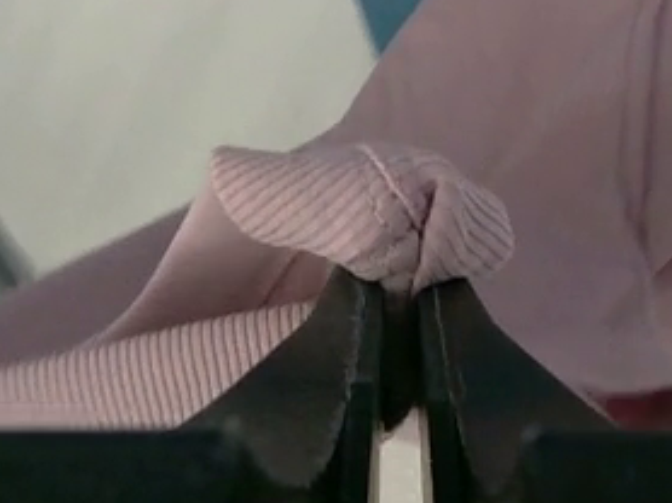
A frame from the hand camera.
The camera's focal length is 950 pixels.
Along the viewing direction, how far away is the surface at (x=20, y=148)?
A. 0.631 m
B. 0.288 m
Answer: A.
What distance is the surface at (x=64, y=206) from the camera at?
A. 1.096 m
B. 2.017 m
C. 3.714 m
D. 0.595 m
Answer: D.
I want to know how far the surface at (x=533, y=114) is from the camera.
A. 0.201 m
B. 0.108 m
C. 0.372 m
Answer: C.
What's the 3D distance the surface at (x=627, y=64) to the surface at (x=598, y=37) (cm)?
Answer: 1.7 cm
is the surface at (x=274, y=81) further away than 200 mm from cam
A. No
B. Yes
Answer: B.
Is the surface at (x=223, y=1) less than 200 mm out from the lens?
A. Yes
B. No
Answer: B.
